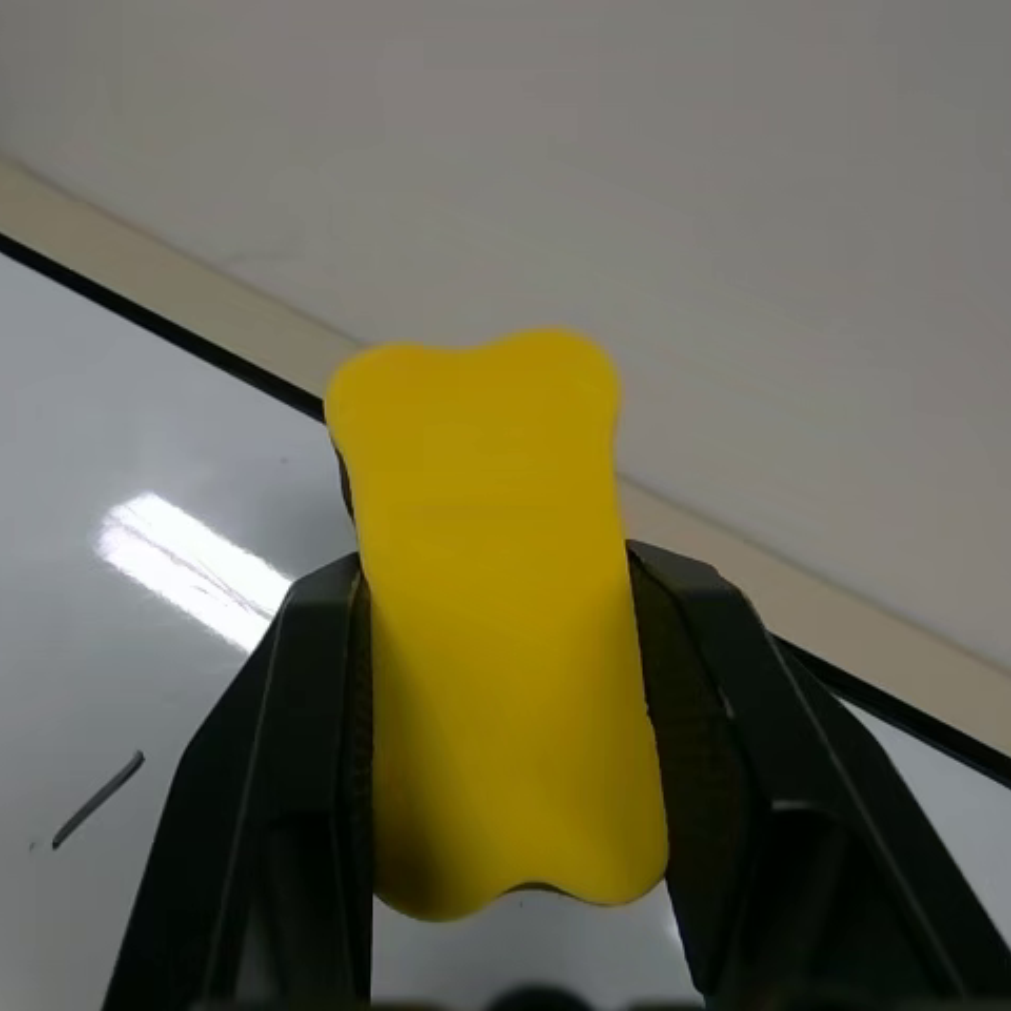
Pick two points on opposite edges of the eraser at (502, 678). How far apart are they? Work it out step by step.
Actual size ≈ 6.1 cm
Edges: (467, 348), (525, 886)
Size in the image = √((525 - 467)² + (886 - 348)²) = 541 px
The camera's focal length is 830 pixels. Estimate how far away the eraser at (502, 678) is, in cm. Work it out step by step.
Distance = focal length · actual size / size in the image = 830 · 6.1 / 541 = 9.4 cm
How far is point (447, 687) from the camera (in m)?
0.087
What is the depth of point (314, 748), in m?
0.065
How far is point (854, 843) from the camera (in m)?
0.060
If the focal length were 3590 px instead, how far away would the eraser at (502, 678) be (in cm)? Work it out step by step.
Distance = focal length · actual size / size in the image = 3590 · 6.1 / 541 = 40.5 cm
